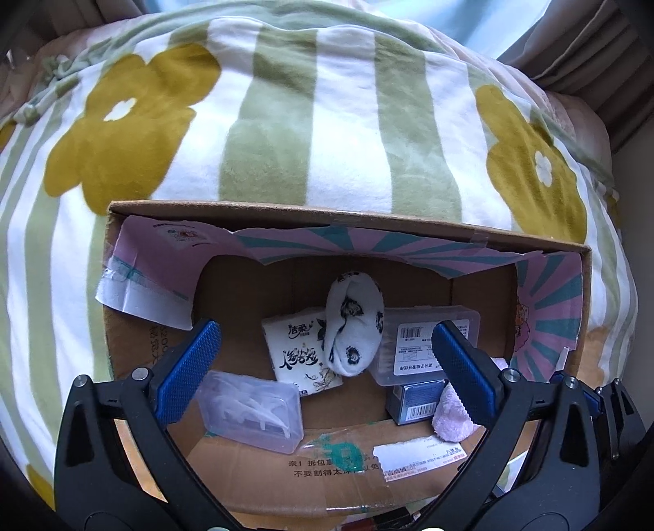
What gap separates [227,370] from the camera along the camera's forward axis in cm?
16.8

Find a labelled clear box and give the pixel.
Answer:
(421, 347)

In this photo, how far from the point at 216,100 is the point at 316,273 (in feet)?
0.667

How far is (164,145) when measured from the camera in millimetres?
176

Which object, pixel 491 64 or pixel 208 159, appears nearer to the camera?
pixel 208 159

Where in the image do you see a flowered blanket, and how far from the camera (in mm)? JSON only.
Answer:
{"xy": [311, 135], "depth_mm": 201}

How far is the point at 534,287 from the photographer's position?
17.7cm

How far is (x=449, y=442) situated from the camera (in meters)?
0.134

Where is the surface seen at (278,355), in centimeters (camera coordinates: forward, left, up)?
(15.9, 3.3, -7.1)

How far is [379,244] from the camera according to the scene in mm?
133

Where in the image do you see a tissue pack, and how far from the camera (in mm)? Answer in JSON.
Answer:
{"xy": [299, 351], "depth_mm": 161}

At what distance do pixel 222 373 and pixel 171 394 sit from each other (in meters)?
0.110

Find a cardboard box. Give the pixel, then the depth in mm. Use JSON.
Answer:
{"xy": [544, 245], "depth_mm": 110}

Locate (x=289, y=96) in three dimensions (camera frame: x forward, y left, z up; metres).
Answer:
(0.226, 0.039, 0.162)

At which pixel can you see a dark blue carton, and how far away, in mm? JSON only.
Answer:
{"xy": [413, 402], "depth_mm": 160}

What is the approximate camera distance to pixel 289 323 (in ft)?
0.535

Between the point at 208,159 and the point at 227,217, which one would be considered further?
the point at 208,159

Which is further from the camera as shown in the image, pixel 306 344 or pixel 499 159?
pixel 499 159

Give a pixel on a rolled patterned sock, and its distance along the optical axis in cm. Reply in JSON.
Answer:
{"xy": [354, 327], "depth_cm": 14.8}

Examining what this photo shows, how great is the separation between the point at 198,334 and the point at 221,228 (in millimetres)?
46

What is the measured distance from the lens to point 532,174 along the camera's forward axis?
24.0 centimetres

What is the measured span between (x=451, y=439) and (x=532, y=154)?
0.351m

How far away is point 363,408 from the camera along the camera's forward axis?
0.182 metres
